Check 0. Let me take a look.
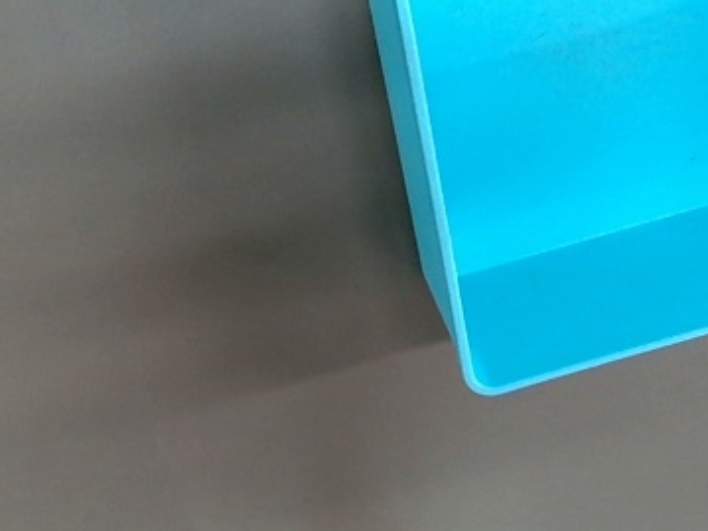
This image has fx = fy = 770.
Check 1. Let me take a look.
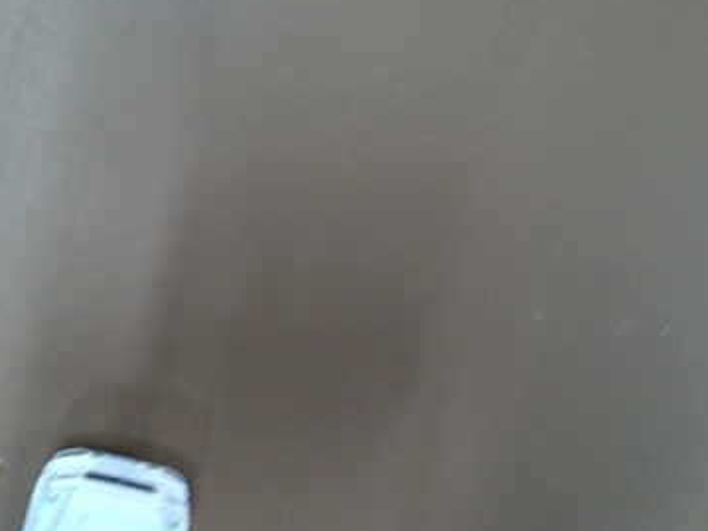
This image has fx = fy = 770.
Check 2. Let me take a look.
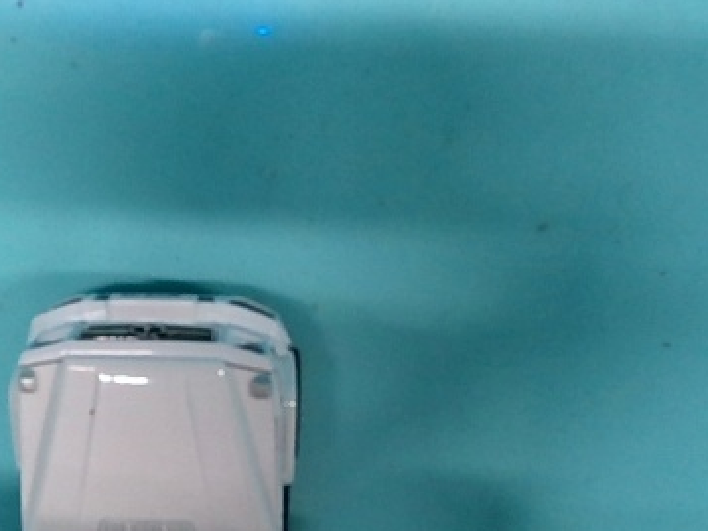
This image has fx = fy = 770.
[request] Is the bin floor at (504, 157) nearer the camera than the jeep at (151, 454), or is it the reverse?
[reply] jeep
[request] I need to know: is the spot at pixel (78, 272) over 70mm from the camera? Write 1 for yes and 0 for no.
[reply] 1
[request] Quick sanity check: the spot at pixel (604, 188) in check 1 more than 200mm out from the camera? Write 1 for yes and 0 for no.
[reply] 1
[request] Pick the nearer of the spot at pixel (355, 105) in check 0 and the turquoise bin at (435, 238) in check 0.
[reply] turquoise bin at (435, 238) in check 0
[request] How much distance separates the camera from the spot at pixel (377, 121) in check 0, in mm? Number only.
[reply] 395
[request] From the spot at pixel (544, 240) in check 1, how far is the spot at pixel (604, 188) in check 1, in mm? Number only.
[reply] 27
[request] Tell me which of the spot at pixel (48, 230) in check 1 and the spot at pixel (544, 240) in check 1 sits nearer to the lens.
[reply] spot at pixel (48, 230) in check 1
